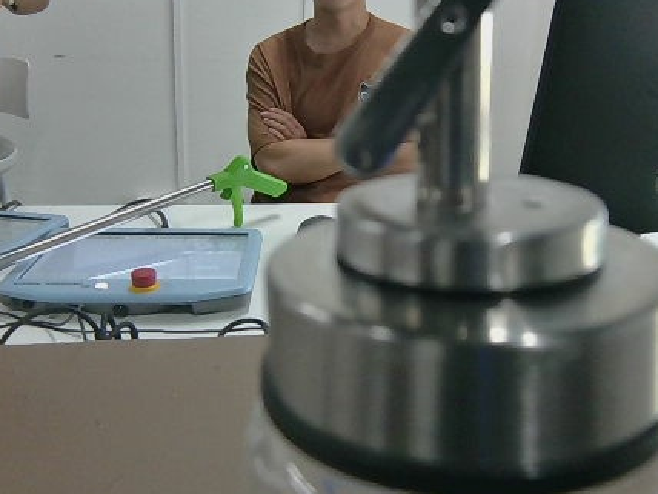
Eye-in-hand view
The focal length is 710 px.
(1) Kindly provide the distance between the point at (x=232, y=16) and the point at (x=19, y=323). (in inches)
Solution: Best guess: 72.1 inches.
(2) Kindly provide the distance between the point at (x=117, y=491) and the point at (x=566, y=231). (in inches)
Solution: Best guess: 13.0 inches.
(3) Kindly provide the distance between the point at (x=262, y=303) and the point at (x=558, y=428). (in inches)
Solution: Best guess: 28.3 inches.
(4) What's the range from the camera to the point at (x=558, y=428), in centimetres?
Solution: I'd estimate 20.0 centimetres.
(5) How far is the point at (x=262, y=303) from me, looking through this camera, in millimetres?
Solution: 904 millimetres, roughly.
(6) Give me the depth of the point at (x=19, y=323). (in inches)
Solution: Depth: 29.5 inches.
